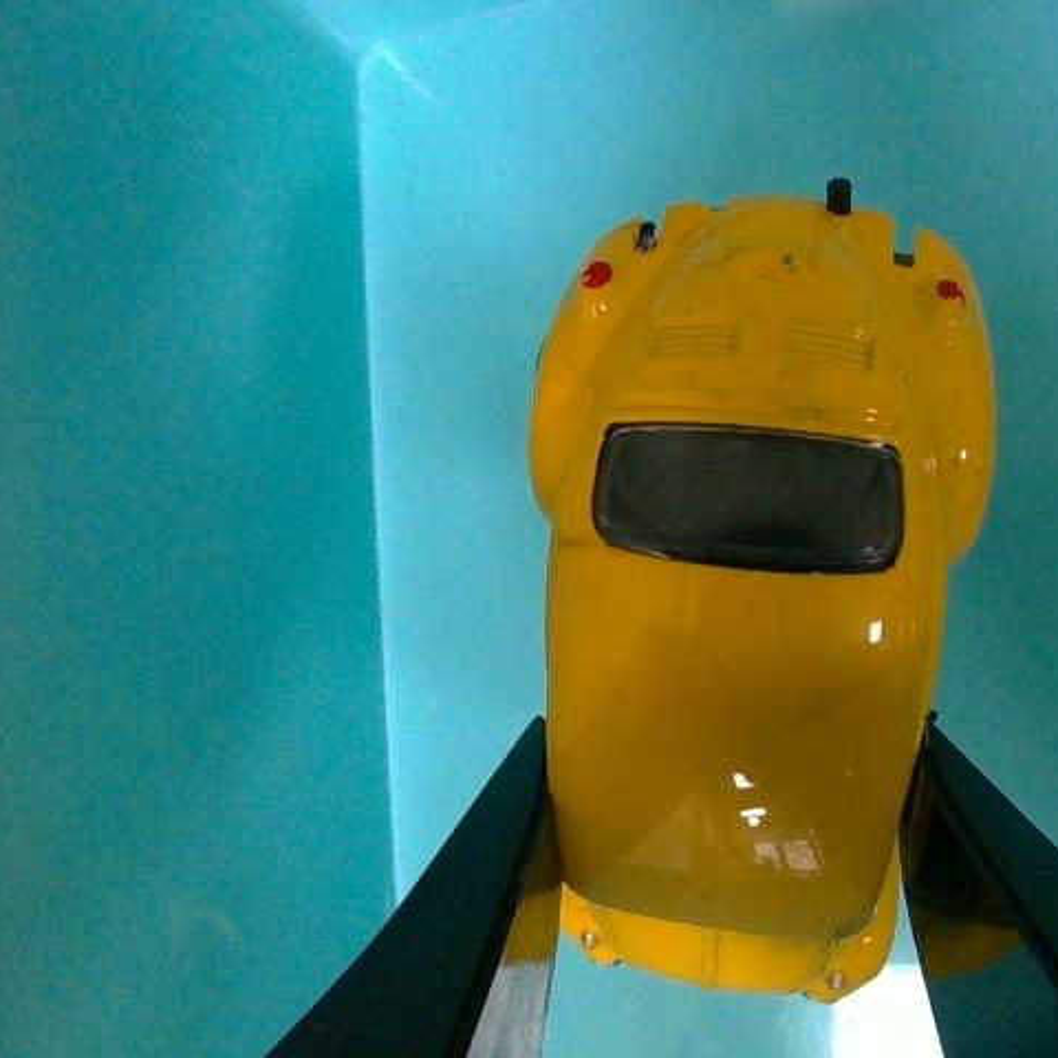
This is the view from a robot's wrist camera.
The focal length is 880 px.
The length of the yellow beetle toy is what? Measure in inches.
Answer: 3.3 inches
I'm curious how wide the yellow beetle toy is. Measure in inches.
Answer: 1.4 inches
Camera-to-yellow beetle toy range? Measure in inches.
Answer: 2.9 inches
